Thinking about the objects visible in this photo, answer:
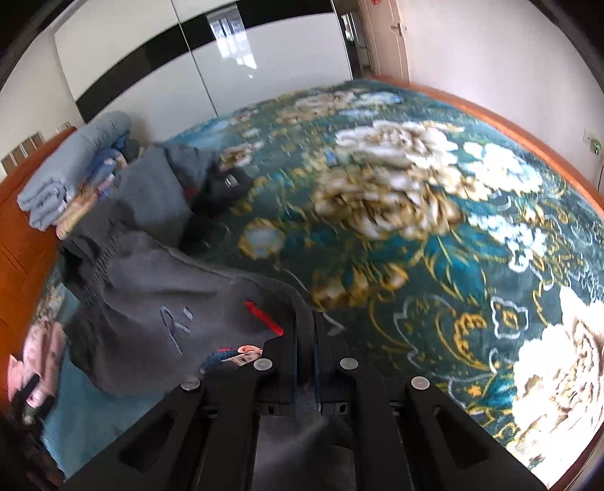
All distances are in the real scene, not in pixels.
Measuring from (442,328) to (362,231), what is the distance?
0.15m

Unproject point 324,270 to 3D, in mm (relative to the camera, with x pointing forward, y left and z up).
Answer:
(253, -26, -13)

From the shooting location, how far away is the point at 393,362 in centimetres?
17.1

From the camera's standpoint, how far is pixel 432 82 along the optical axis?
155.5cm

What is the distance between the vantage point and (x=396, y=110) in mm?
546

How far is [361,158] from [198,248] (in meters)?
0.33

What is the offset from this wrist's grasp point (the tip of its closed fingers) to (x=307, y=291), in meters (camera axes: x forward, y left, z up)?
(0.114, -0.006, 0.002)

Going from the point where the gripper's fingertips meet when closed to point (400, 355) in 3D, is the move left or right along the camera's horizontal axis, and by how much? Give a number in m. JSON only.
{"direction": "right", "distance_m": 0.084}

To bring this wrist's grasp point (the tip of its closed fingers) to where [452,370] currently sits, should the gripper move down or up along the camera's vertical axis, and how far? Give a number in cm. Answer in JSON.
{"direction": "down", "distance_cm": 5.8}

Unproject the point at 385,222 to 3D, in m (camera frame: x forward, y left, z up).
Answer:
(0.275, -0.107, 0.046)

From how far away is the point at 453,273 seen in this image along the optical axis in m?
0.20

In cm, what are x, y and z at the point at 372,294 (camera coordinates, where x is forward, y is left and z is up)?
(22.0, -7.1, -3.5)

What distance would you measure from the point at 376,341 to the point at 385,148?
14.79 inches

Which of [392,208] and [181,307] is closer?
[181,307]

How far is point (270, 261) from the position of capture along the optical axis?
285 millimetres

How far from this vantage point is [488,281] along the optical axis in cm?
18.3

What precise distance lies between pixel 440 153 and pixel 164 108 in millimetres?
1738

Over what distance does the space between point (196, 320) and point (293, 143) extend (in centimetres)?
49.3

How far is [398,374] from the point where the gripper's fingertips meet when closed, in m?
0.11

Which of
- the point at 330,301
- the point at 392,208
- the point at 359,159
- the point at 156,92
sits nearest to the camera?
the point at 330,301

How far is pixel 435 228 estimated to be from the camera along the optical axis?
247 millimetres

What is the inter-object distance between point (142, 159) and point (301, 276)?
39.4 centimetres

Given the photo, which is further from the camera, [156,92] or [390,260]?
[156,92]

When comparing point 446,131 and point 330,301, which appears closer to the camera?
point 330,301

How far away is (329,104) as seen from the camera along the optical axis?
2.348 feet

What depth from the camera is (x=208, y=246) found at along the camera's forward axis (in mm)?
342

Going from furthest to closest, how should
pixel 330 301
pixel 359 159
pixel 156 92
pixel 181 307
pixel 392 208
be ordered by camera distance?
pixel 156 92 → pixel 359 159 → pixel 392 208 → pixel 330 301 → pixel 181 307
